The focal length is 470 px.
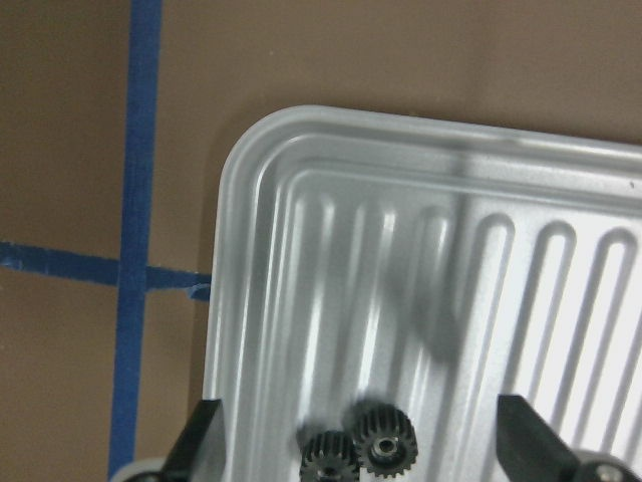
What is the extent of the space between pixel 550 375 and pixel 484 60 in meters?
0.110

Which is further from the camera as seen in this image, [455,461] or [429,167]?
[455,461]

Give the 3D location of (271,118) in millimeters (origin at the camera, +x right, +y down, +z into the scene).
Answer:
(-16, -37, 140)

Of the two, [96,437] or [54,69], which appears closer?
[54,69]

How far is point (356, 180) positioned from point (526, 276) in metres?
0.067

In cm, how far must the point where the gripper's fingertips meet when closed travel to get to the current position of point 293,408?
2.6

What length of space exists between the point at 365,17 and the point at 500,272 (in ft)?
0.309

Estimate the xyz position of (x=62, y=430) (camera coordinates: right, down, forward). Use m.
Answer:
(-0.101, 0.073, 0.179)

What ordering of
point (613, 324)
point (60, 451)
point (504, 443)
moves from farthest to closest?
1. point (60, 451)
2. point (613, 324)
3. point (504, 443)

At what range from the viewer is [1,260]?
0.546ft

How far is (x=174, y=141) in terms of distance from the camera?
0.155 m

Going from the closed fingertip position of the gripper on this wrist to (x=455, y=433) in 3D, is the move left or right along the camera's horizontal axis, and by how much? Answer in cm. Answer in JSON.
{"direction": "right", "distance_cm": 3.7}

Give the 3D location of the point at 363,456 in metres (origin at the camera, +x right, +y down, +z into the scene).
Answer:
(0.014, 0.075, 0.163)

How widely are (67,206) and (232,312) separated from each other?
0.222 ft

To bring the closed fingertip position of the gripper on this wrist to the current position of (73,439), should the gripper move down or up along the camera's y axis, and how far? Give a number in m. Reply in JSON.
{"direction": "down", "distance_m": 0.019}

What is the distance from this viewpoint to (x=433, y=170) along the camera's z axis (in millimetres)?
153

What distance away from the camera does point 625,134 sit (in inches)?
5.88

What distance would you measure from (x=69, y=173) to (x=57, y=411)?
91 mm

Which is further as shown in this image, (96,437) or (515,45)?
(96,437)

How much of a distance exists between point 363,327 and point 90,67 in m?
0.126

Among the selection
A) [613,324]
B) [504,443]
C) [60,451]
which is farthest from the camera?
[60,451]

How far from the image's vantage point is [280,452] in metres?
0.176

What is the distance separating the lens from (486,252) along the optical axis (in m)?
0.158

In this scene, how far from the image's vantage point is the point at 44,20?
0.490 ft

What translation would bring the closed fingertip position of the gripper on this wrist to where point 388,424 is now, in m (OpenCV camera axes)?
(0.011, 0.006, 0.001)

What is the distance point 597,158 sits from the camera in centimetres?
14.4

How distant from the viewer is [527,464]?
0.124 m
